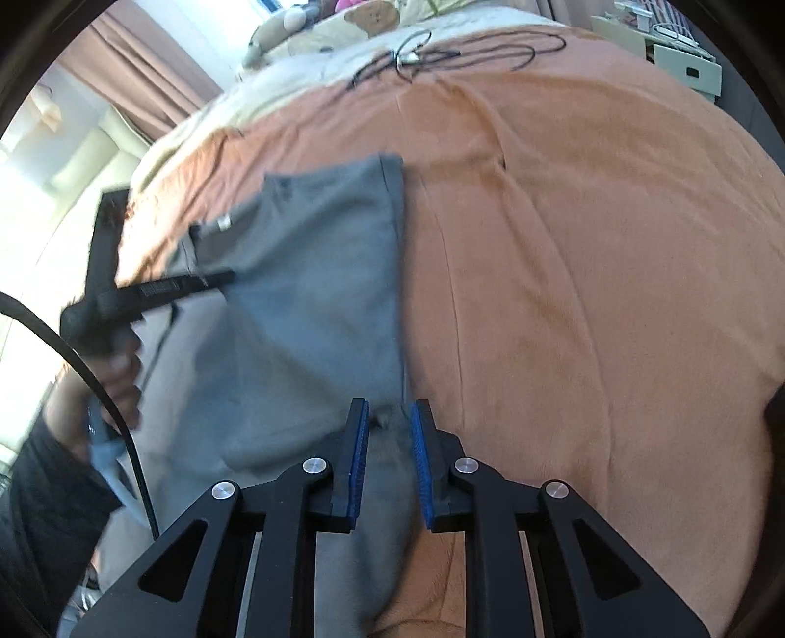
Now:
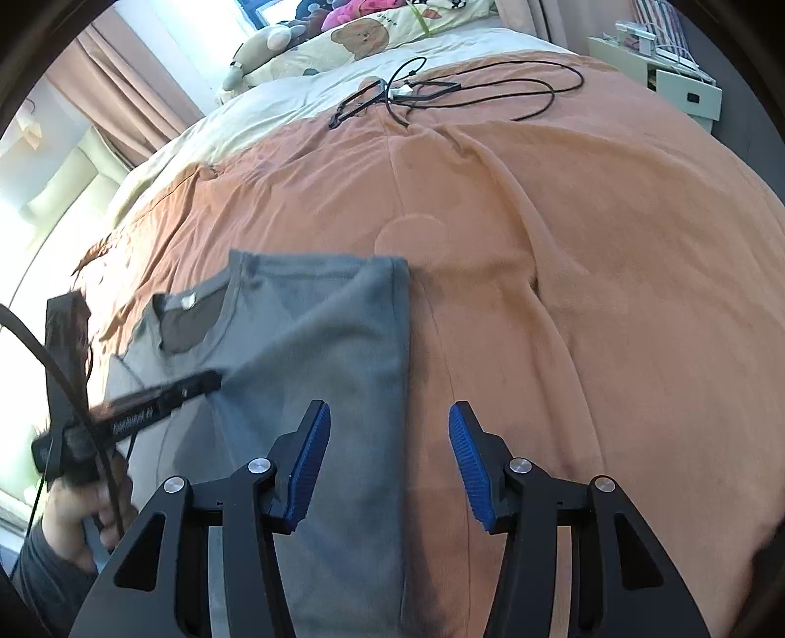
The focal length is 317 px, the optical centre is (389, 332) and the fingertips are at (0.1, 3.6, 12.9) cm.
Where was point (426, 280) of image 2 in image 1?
[421, 171]
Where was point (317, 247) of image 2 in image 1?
[339, 162]
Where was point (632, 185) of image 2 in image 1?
[587, 105]
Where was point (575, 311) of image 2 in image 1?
[535, 179]
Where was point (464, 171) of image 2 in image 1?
[452, 102]
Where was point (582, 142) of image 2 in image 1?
[546, 78]
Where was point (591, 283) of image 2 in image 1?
[548, 164]
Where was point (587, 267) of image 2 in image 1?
[544, 154]
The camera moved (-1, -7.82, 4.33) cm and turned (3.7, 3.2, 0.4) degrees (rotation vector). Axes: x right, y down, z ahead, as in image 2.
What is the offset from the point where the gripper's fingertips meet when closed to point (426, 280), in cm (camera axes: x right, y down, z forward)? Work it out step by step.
Same point in image 1: (421, 171)
Lens distortion: too large to triangulate
Depth ≈ 18.1 cm
Right of the camera = (x - centre x) × depth / focal length = (426 - 389) × 18.1 / 317 = 2.1 cm
Down from the camera = (y - centre y) × depth / focal length = (280 - 332) × 18.1 / 317 = -3.0 cm
From the fingertips = (right, down, depth) - fingertips = (2.1, -3.0, 18.1) - (0.1, 3.6, 12.9) = (2.0, -6.6, 5.2) cm
If I closed now, would that point be between the fingertips? no
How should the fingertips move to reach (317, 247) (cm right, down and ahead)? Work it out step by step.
Same point in image 1: (339, 162)
Lens distortion: too large to triangulate
Depth ≈ 23.0 cm
Right of the camera ≈ -5.5 cm
Down from the camera ≈ -6.5 cm
From the fingertips = (right, down, depth) - fingertips = (-5.5, -6.5, 23.0) - (0.1, 3.6, 12.9) = (-5.6, -10.1, 10.1) cm
If I closed now, would that point be between the fingertips? no
